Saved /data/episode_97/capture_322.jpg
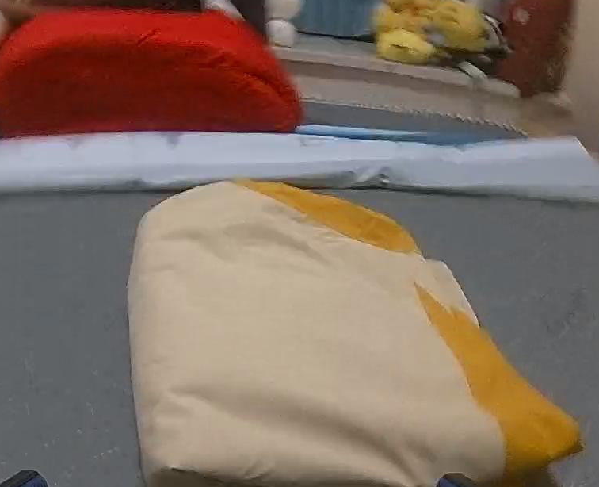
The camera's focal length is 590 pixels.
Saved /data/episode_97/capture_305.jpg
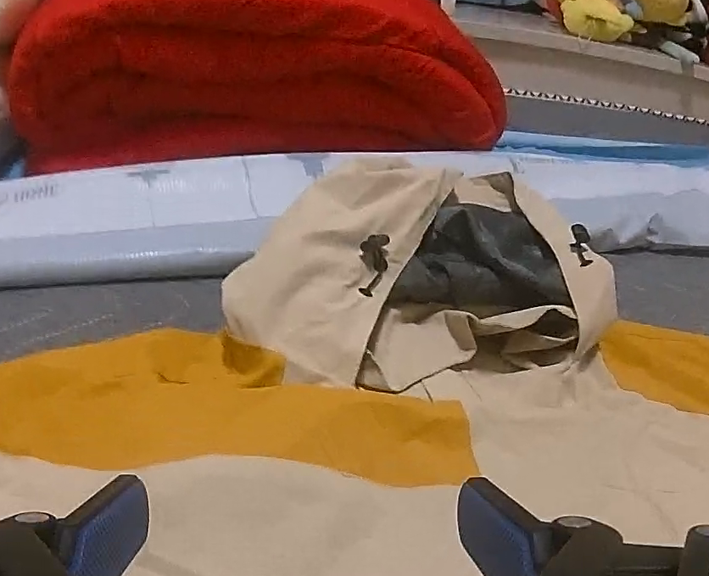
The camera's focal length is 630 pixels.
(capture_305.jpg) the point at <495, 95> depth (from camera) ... 72.2 cm
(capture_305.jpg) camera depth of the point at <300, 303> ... 39.0 cm
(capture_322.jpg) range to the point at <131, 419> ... 41.4 cm
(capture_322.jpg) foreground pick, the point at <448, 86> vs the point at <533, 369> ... the point at <533, 369>
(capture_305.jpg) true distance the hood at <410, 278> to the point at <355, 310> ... 6.0 cm
